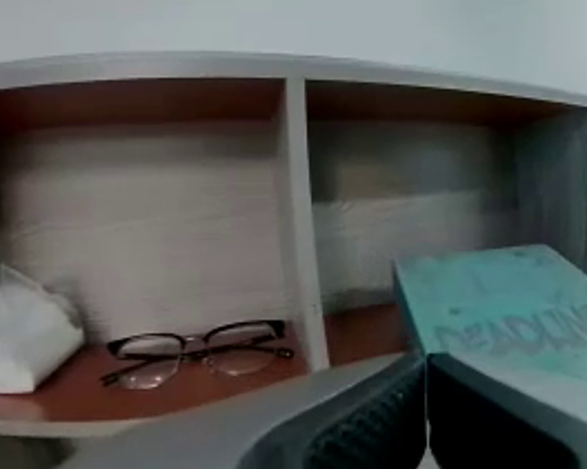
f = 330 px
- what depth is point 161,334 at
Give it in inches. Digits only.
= 11.2
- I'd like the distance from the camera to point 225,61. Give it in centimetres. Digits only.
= 19.6
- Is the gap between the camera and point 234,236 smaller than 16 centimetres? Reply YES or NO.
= NO
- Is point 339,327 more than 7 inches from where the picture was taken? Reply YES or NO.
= YES
